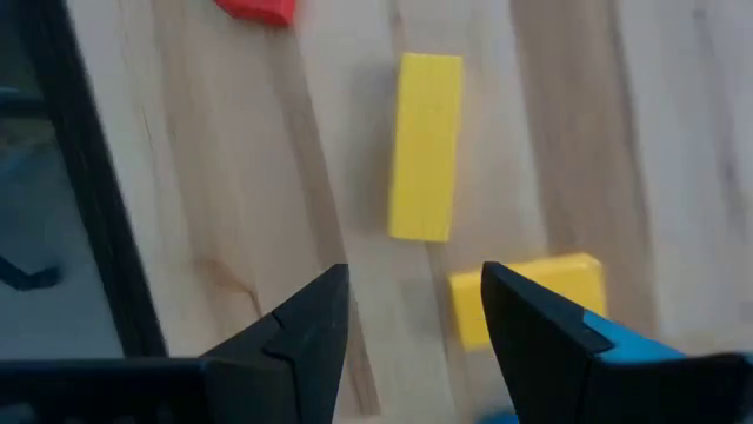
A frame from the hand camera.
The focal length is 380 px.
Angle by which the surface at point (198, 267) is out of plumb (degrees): 90
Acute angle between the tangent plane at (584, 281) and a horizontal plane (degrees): 10
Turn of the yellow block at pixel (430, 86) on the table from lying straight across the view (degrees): 86
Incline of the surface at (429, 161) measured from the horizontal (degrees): 1
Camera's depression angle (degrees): 82
